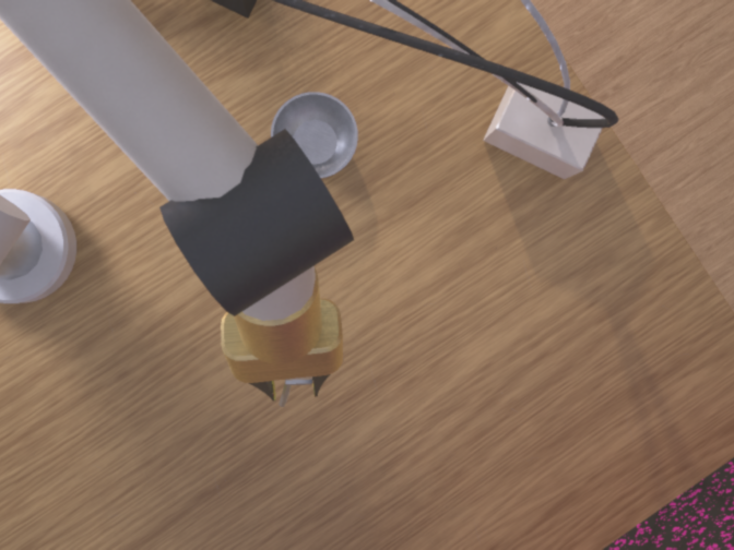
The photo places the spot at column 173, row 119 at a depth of 34 centimetres.
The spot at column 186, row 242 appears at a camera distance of 34 centimetres.
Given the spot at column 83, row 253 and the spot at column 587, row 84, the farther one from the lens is the spot at column 587, row 84.
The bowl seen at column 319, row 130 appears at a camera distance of 84 centimetres.
